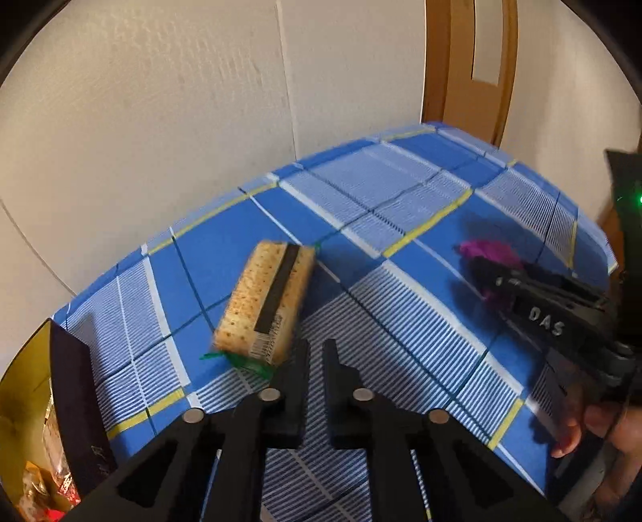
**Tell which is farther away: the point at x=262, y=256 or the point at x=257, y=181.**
the point at x=257, y=181

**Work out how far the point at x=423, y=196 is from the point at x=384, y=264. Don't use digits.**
one hundred fourteen millimetres

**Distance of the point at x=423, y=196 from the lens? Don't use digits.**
two hundred forty-two millimetres

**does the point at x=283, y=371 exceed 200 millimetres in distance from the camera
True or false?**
false

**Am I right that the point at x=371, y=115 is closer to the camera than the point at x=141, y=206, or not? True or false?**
false

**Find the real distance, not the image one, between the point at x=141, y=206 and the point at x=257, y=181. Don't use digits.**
one hundred sixty-three millimetres

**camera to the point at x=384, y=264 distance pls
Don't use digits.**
one hundred ninety-two millimetres

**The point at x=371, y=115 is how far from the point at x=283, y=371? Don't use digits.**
four hundred sixty-four millimetres

